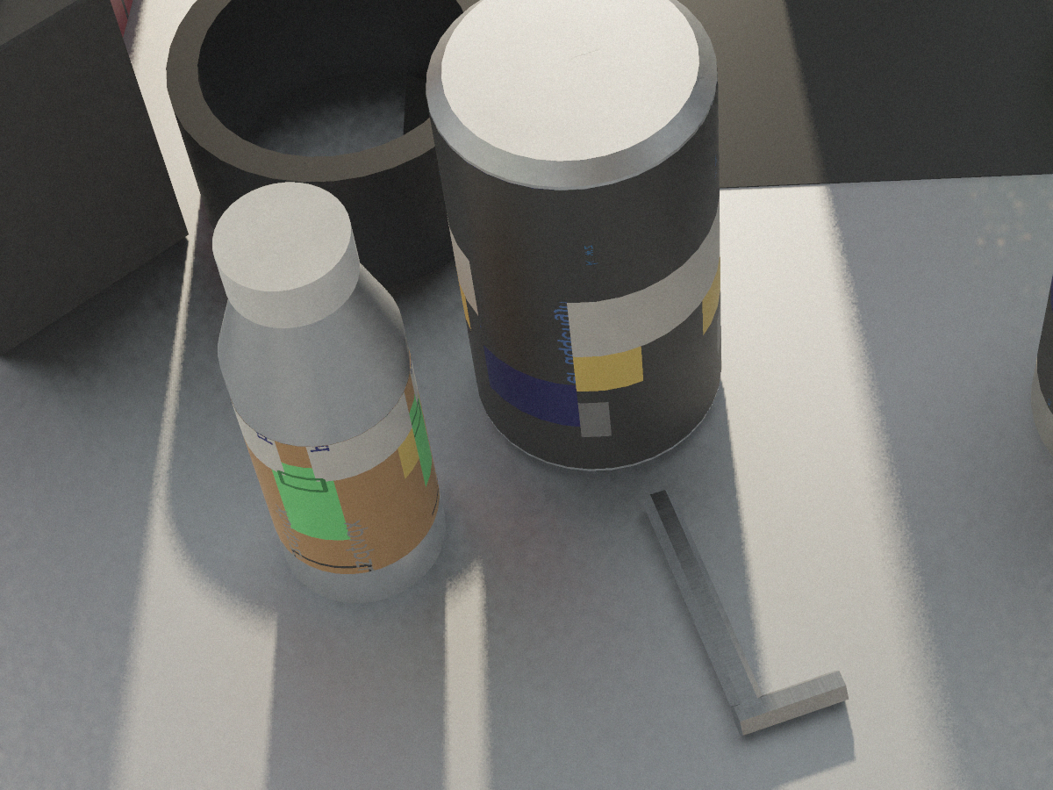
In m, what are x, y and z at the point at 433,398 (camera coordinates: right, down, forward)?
(-0.025, 0.001, 0.578)

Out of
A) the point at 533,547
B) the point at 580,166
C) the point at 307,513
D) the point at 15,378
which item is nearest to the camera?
the point at 580,166

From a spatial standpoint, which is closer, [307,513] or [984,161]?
[307,513]

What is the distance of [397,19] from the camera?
2.058 ft

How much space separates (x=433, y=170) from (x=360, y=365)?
4.50 inches

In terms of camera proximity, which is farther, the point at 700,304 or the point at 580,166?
the point at 700,304

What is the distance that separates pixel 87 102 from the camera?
557 millimetres

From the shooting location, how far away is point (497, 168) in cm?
46.6

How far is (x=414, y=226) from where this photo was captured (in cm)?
58.4

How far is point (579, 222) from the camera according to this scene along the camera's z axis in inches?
18.59

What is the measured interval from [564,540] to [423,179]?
0.10 metres

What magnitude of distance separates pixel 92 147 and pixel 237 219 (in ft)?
0.41

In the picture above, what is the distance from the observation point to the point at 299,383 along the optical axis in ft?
1.54

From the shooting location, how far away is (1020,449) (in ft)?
1.81

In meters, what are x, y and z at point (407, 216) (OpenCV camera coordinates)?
(-0.032, -0.049, 0.579)

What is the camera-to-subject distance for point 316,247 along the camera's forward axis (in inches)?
17.83

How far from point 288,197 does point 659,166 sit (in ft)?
0.27

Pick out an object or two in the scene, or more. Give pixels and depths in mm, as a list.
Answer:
- can [584,220]: 472 mm
